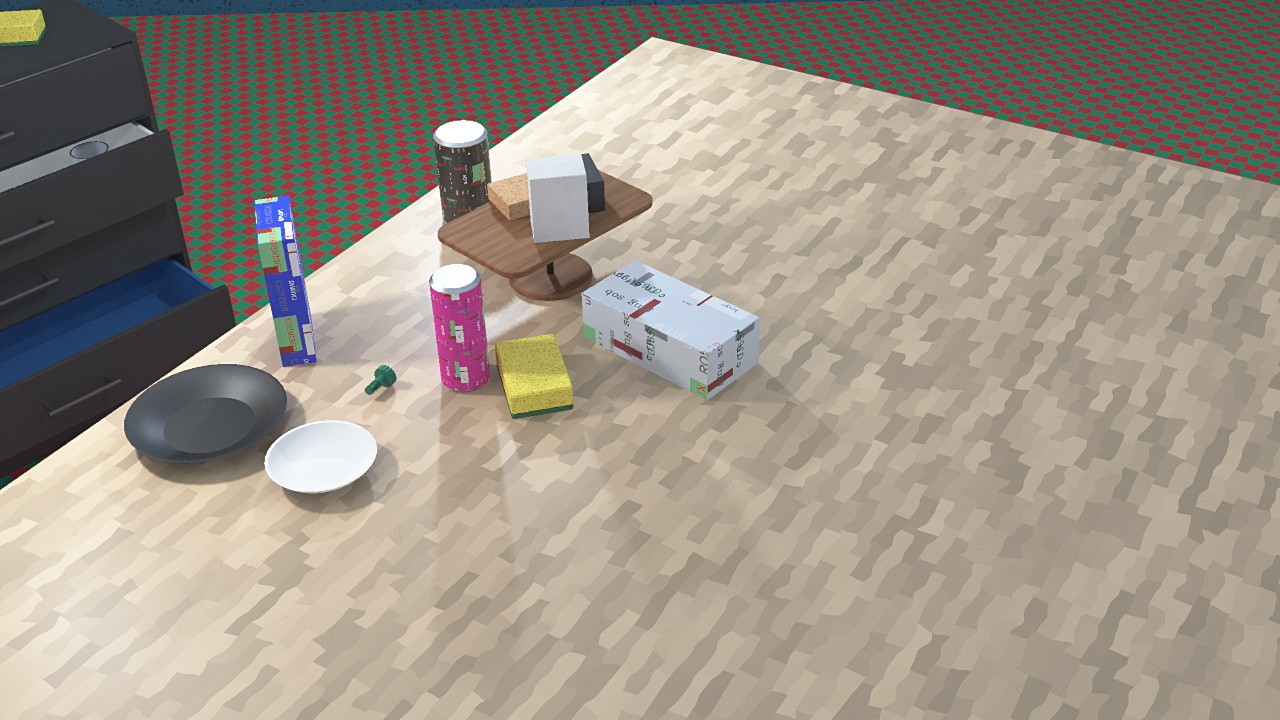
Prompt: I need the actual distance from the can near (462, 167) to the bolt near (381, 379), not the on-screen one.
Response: 0.34 m.

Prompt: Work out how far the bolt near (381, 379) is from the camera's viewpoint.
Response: 1.58 m.

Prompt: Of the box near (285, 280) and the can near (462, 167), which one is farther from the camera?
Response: The can.

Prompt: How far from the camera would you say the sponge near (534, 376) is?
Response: 1.55 m.

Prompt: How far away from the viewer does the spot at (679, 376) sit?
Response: 1.58 m.

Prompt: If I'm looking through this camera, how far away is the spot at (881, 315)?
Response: 1.69 m.

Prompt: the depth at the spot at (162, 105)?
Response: 4.03 m.

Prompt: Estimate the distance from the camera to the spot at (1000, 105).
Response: 3.93 m.

